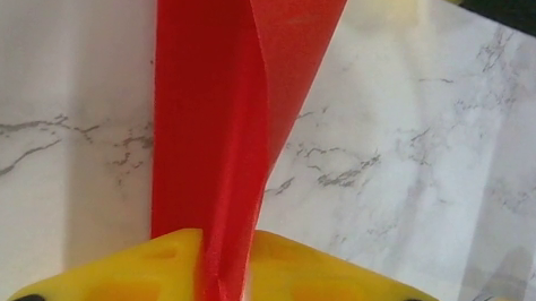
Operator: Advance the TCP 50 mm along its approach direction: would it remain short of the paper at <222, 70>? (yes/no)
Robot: no
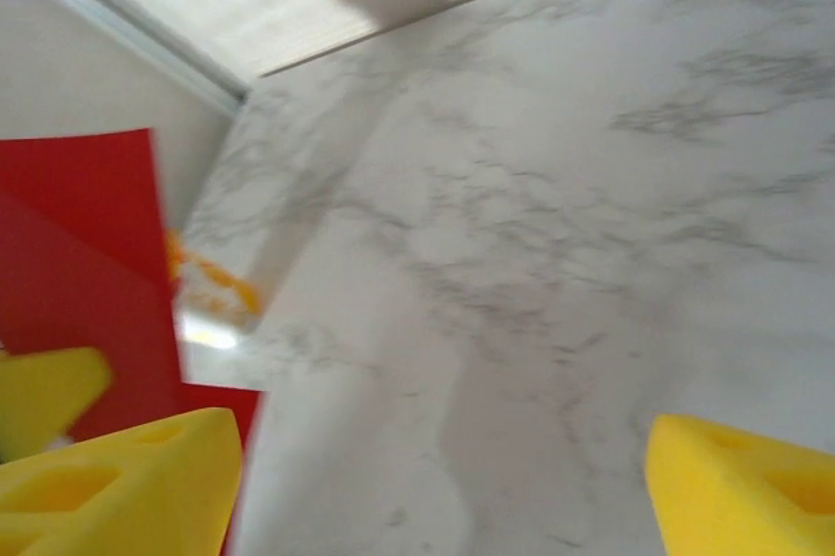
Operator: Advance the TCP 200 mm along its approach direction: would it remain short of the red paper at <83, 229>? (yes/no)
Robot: no
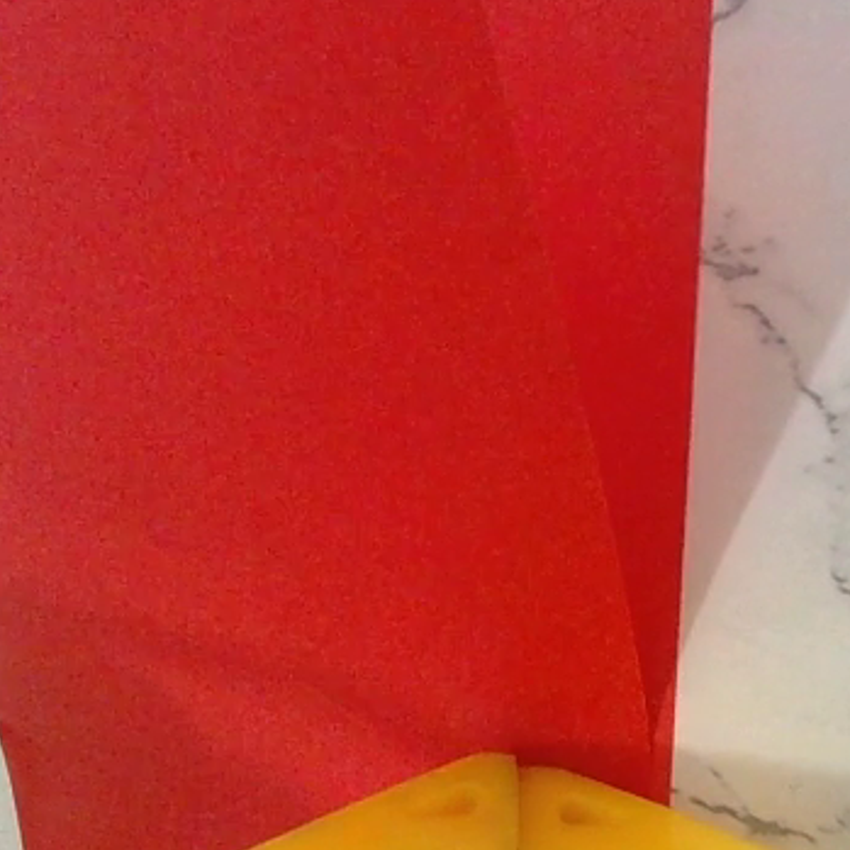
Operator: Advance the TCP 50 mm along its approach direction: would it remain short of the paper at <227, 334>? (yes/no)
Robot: no
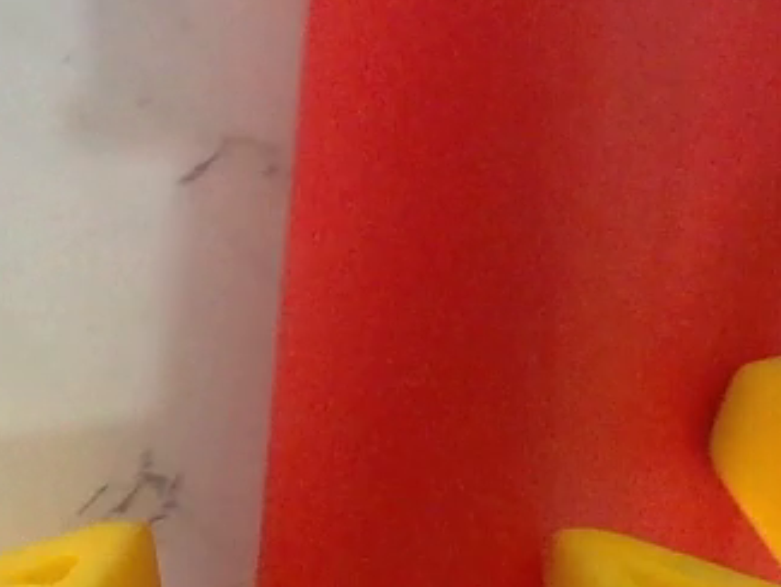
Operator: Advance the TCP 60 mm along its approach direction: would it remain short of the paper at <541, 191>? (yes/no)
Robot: no
